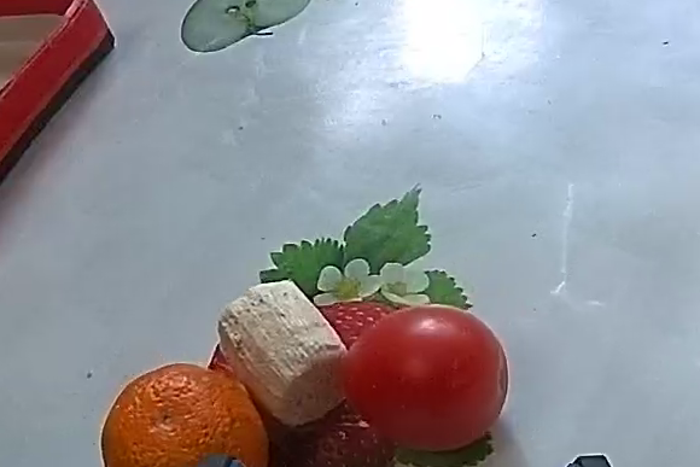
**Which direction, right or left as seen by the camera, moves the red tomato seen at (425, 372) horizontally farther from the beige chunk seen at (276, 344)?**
right

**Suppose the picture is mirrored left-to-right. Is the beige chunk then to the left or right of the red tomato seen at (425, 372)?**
right

